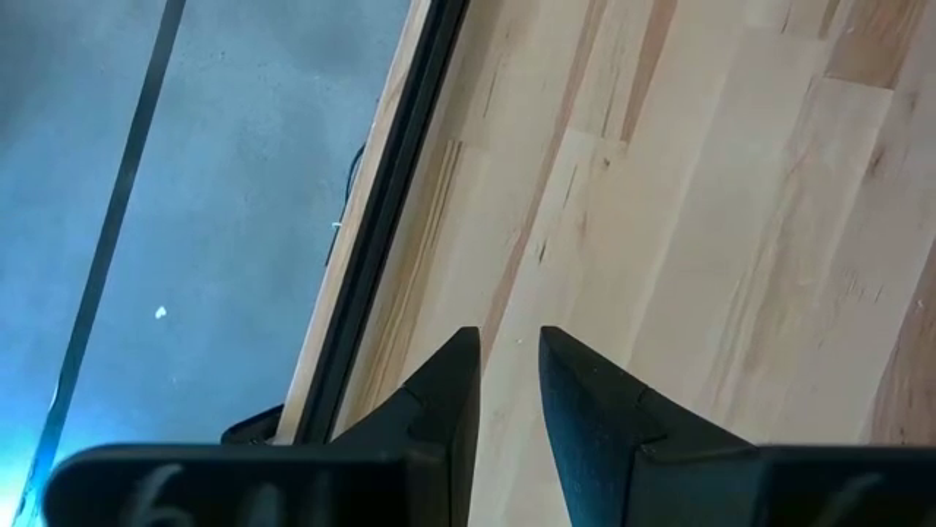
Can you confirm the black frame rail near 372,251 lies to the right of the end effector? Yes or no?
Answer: No.
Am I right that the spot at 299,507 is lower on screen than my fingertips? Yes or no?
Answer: Yes.
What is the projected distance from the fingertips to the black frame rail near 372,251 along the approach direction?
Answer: Approx. 239mm.
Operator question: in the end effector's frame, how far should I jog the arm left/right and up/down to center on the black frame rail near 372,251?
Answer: Left by 85mm, down by 53mm.
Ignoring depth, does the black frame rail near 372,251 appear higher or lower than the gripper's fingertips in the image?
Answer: Higher.
